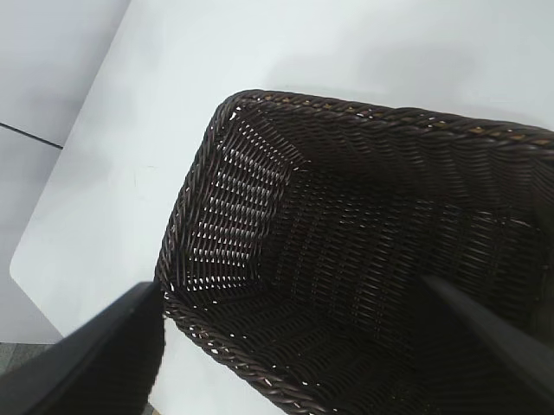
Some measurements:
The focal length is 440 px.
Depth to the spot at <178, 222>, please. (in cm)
32.2 cm from the camera.
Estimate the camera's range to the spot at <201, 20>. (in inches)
That's 23.5 in.
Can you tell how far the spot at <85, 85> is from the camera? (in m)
About 0.707 m from the camera.
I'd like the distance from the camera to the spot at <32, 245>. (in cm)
62.4 cm, roughly.
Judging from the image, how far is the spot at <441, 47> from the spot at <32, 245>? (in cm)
Estimated: 57.5 cm.
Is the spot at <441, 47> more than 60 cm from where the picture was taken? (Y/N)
N
